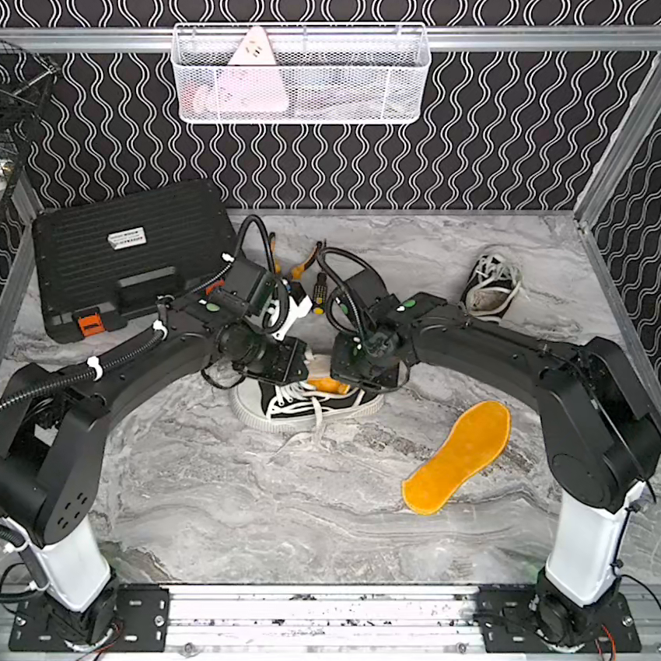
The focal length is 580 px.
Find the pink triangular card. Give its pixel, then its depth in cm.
(239, 91), 89.6 cm
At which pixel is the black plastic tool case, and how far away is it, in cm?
(98, 264), 105.7 cm
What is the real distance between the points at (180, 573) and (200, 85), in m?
0.705
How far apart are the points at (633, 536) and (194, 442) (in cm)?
65.2
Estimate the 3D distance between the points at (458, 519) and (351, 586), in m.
0.185
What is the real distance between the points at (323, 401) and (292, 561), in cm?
22.5
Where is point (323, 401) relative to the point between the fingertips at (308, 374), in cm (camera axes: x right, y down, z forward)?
2.4, 4.2, 0.4
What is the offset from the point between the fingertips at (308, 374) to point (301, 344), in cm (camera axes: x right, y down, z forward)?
-1.4, -5.7, -9.0
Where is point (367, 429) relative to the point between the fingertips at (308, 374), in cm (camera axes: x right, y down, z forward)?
9.8, 9.9, 5.9
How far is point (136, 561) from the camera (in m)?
0.811
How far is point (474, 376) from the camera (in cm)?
60.5
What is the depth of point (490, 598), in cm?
77.0
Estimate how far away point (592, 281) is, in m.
1.126
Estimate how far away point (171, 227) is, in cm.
111.3
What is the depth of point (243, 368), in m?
0.769
